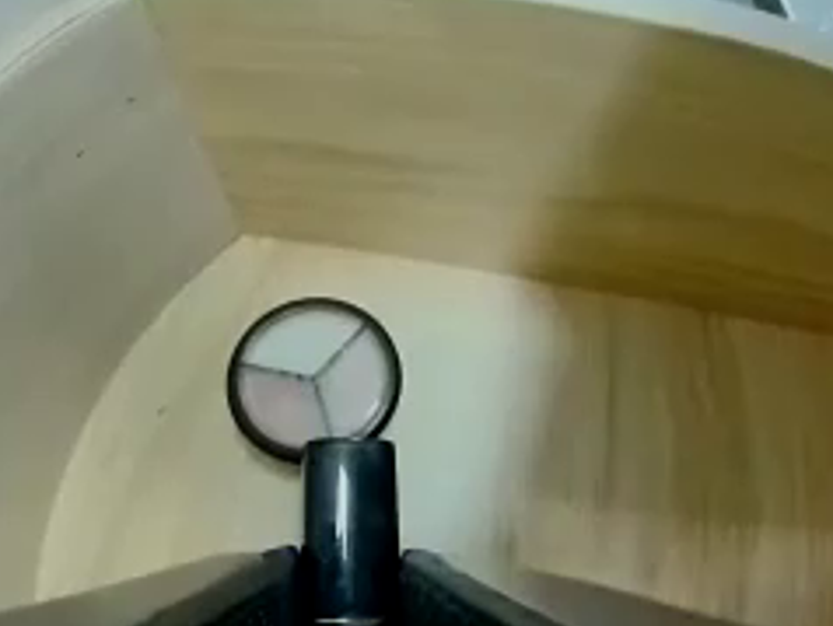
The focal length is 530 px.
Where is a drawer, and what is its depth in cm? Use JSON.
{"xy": [740, 435], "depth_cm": 14.4}
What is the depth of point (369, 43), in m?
0.11
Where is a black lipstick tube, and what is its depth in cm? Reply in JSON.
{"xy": [344, 606], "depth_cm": 10.6}
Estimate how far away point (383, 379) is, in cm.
14.5
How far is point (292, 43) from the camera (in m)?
0.11
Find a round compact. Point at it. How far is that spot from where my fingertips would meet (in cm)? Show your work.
Where the fingertips would meet: pixel (320, 550), depth ≈ 10.7 cm
Round compact: pixel (316, 382), depth ≈ 14.6 cm
Forward = object depth − fingertip depth = 14.6 − 10.7 = 3.9 cm
Right of the fingertips ≈ -0.3 cm
Down from the fingertips ≈ -3.0 cm
Straight-line distance = √(forward² + right² + down²) = √(3.9² + (-0.3)² + (-3.0)²) = 4.9 cm
